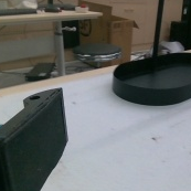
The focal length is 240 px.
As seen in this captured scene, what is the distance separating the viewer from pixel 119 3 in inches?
107.70

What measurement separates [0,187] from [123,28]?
2319mm

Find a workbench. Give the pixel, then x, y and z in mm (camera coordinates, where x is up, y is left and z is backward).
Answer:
[18,15], at (463, 436, -1498)

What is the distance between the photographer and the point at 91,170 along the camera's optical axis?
256 millimetres

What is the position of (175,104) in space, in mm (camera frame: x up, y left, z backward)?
(-15, -131, -383)

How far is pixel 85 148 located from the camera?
292 millimetres

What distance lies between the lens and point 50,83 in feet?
1.75

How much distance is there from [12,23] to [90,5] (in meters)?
1.03

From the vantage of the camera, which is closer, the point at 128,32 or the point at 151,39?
the point at 128,32

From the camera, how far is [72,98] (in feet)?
1.38

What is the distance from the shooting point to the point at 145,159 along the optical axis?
264mm

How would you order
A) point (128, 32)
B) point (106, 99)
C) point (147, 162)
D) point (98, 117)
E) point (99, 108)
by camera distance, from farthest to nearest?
1. point (128, 32)
2. point (106, 99)
3. point (99, 108)
4. point (98, 117)
5. point (147, 162)

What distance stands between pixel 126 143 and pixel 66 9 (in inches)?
67.48

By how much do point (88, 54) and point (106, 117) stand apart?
1.12m

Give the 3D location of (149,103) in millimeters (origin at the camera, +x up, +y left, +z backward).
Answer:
(-13, -88, -382)

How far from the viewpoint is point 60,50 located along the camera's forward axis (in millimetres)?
2098

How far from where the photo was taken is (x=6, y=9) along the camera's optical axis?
1.57 m

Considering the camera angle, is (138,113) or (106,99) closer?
(138,113)
